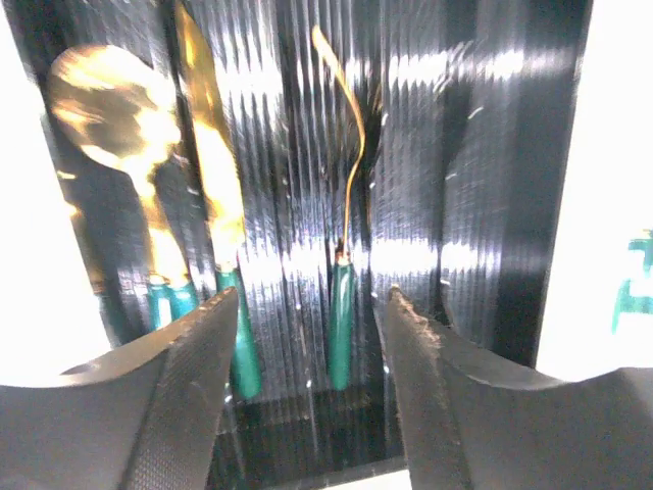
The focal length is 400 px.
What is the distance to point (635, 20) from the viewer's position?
222 mm

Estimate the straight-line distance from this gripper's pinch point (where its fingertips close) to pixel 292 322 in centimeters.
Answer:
9.3

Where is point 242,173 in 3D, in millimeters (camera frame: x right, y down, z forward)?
(-42, -38, 201)

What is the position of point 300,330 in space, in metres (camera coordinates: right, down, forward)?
(-0.016, 0.049, 0.240)

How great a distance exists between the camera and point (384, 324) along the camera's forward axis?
0.812 ft

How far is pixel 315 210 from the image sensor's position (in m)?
0.217

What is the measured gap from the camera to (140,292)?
0.212 metres

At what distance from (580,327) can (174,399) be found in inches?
12.02

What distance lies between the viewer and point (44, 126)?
138mm

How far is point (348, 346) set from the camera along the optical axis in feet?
0.789

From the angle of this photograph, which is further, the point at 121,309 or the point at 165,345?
the point at 121,309

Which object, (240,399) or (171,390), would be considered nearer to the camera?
(171,390)

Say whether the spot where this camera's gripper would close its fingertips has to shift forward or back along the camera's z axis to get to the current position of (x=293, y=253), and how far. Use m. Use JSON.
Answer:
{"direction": "forward", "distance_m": 0.073}

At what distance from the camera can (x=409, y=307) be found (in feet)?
0.388

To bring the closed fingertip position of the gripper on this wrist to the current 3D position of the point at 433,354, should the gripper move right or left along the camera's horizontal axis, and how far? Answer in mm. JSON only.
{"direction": "right", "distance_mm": 28}

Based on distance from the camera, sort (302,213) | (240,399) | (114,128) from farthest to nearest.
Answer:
(240,399)
(302,213)
(114,128)

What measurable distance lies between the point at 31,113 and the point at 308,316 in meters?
0.162

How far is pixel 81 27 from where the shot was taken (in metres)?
0.164

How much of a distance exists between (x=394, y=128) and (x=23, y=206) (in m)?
0.187

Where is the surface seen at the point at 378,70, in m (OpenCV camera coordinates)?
(0.026, -0.089, 0.199)

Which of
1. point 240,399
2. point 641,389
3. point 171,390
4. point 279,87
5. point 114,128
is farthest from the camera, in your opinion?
point 240,399

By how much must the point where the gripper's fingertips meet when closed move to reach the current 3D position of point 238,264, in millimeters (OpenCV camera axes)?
(-41, -8, 67)

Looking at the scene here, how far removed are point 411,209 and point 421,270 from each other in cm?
3.9

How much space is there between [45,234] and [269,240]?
0.110m

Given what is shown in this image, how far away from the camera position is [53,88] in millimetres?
144

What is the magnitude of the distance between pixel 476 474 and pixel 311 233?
6.53 inches

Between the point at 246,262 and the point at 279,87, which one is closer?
the point at 279,87
